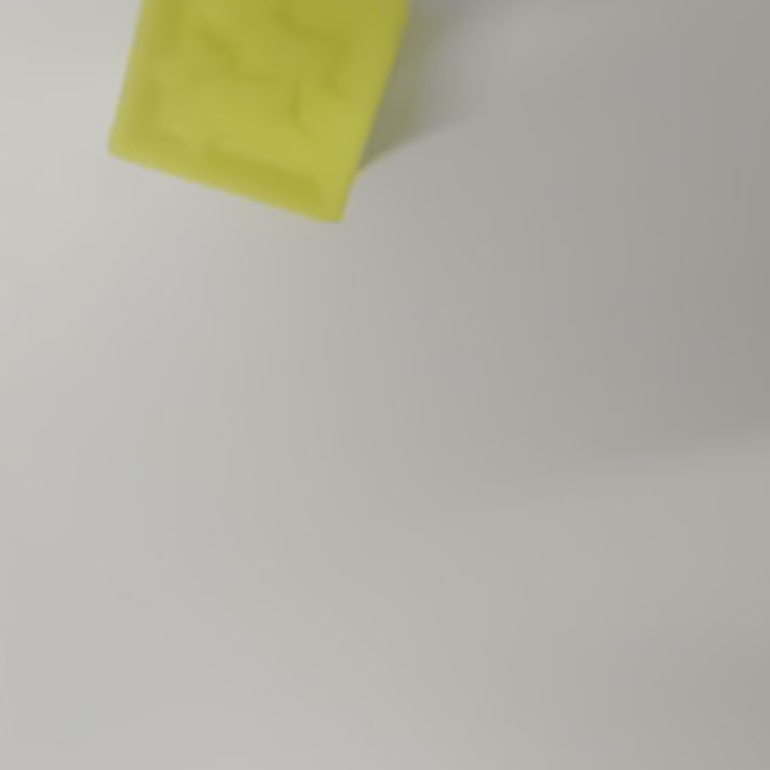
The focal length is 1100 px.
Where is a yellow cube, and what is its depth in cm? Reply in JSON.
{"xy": [265, 50], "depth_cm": 23.7}
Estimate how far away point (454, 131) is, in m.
0.294
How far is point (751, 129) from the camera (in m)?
0.297
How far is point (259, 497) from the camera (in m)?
0.326
